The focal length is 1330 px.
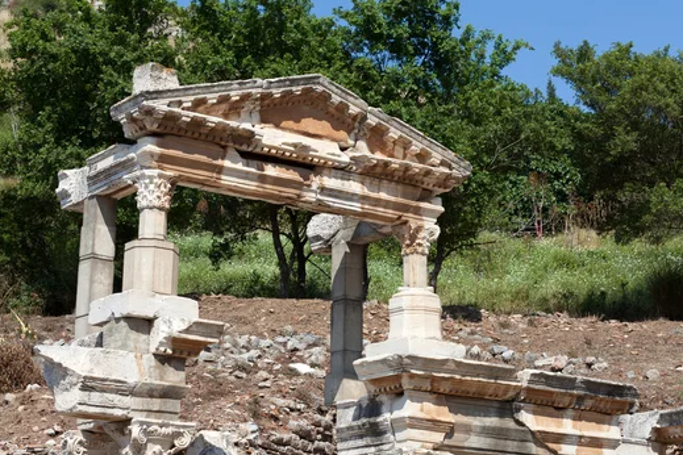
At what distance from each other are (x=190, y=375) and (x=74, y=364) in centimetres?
813

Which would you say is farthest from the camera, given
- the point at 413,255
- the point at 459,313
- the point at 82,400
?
the point at 459,313

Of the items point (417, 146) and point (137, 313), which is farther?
point (417, 146)

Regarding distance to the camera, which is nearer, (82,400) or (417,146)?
(82,400)

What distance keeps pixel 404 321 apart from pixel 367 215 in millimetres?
1500

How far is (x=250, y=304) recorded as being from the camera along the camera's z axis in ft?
86.5

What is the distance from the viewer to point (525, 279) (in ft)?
105

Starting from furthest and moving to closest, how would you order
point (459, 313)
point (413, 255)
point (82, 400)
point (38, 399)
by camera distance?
1. point (459, 313)
2. point (38, 399)
3. point (413, 255)
4. point (82, 400)

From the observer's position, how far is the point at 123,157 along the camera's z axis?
16124mm

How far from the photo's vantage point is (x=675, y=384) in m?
23.2

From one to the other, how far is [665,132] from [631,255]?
227 inches

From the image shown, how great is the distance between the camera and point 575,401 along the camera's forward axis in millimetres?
15556

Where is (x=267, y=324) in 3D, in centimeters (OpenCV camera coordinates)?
(-140, 184, 2528)

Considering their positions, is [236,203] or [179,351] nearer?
[179,351]

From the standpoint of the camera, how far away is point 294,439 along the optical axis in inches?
836

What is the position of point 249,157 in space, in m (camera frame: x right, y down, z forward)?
(-1.15, -0.88, 16.68)

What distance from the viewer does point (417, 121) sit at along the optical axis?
27737mm

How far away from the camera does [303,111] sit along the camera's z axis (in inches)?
677

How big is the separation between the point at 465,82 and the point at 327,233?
12611 mm

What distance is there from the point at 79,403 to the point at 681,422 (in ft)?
23.8

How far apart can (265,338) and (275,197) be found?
802 centimetres

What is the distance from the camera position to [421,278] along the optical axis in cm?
1788

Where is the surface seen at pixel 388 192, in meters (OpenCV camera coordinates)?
(0.63, -0.47, 17.82)
